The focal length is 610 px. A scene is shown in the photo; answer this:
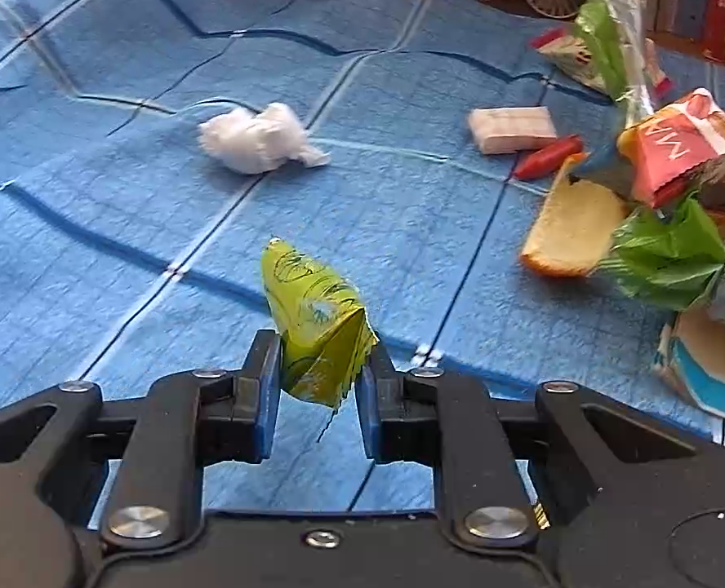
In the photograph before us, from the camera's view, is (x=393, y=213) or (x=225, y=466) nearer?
(x=225, y=466)

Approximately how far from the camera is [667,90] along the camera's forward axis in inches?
12.85

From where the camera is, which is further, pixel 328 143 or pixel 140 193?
pixel 328 143

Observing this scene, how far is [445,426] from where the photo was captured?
89 millimetres

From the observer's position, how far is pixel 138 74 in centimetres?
35.9

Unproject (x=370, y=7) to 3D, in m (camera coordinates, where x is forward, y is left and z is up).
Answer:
(0.393, -0.007, 0.199)

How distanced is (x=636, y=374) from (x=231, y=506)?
0.138 metres

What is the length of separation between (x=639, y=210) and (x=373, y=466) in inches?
4.94

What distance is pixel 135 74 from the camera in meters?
0.359

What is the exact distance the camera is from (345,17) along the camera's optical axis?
38.7 centimetres

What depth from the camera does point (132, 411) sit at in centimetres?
9.4

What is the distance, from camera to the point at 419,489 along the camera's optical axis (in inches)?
6.89

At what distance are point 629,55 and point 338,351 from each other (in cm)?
22.9

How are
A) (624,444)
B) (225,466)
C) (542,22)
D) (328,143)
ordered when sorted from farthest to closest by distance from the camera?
(542,22) → (328,143) → (225,466) → (624,444)

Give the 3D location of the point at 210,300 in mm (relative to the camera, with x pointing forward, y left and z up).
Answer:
(228, 58, -3)

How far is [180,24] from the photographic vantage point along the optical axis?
39.1cm

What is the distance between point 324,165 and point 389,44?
0.145 meters
